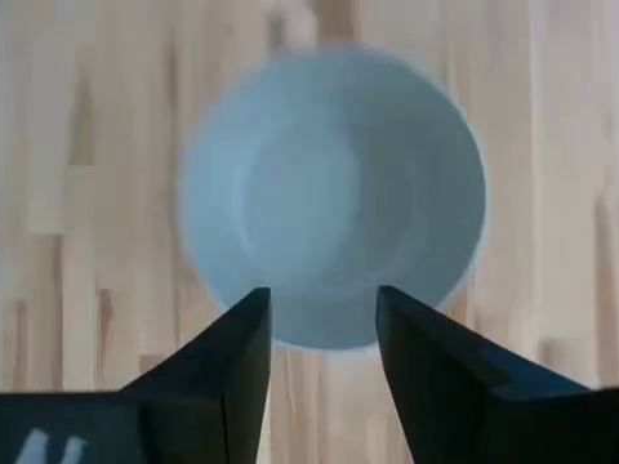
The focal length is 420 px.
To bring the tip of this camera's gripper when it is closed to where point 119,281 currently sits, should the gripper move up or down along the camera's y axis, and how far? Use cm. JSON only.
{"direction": "down", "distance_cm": 2.9}

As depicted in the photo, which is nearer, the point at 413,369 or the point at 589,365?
the point at 413,369

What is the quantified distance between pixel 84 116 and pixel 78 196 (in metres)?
0.08

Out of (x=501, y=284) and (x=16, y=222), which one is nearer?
(x=501, y=284)

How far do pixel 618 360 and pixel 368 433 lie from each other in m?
0.20

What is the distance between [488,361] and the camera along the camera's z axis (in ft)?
0.22

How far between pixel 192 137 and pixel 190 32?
98mm

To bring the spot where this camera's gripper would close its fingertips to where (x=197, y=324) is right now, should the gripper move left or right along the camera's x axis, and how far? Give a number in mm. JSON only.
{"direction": "left", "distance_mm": 109}

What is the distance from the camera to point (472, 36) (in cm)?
34.3

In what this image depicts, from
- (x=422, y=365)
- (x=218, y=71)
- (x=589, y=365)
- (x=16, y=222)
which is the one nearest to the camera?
(x=422, y=365)

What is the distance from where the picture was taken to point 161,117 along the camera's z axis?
15.33 inches

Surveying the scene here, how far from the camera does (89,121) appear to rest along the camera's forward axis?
0.40m

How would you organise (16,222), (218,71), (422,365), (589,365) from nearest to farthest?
(422,365), (589,365), (218,71), (16,222)

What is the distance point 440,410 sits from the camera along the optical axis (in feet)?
0.24

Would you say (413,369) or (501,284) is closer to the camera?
(413,369)

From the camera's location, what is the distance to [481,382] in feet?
0.20

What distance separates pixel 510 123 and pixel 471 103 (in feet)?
0.11

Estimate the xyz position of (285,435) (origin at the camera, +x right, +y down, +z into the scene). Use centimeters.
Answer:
(-2.2, 18.1, 36.9)

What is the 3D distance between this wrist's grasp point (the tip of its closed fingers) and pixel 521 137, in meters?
0.29

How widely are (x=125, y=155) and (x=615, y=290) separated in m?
0.43

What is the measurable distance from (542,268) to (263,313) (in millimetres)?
312

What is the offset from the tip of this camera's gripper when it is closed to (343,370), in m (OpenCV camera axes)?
(0.024, 0.100, 0.251)

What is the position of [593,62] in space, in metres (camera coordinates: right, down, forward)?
(0.217, -0.130, 0.328)

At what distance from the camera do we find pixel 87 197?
1.320ft

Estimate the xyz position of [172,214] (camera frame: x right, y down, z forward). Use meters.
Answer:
(-0.130, -0.016, 0.387)

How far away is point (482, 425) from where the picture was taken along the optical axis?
2.36 inches

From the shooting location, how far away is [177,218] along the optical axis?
38.6cm
